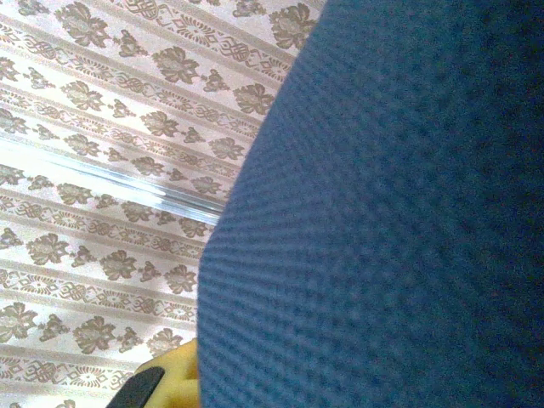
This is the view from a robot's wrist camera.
Nearer to camera: the spot at pixel (190, 280), or the spot at pixel (102, 60)? Answer: The spot at pixel (102, 60).
